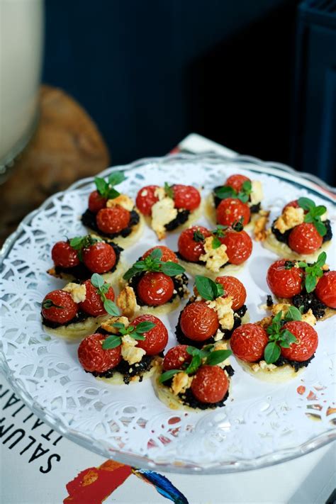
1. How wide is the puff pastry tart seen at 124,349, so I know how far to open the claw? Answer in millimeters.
54 mm.
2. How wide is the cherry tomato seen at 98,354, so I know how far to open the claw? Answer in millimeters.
25 mm.
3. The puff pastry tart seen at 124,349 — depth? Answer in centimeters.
57.0 cm.
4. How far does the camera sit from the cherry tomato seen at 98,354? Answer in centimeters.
56.4 cm.
